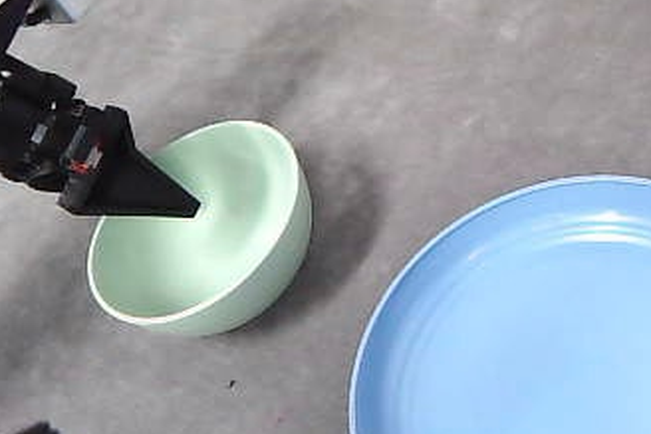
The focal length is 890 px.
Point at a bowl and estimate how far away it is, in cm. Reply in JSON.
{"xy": [199, 276], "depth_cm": 53.7}
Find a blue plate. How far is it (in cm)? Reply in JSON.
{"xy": [556, 361], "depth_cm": 40.6}
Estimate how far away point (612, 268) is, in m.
0.421
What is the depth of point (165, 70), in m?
0.693
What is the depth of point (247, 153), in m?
0.538
